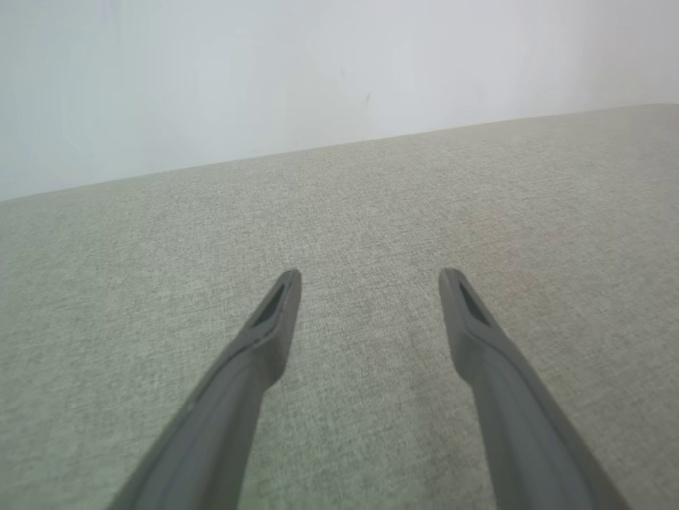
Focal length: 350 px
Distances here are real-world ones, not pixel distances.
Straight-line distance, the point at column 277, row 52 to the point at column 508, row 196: 37 cm.
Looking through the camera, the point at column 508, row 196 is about 22 cm away.
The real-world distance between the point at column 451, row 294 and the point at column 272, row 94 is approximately 45 cm.
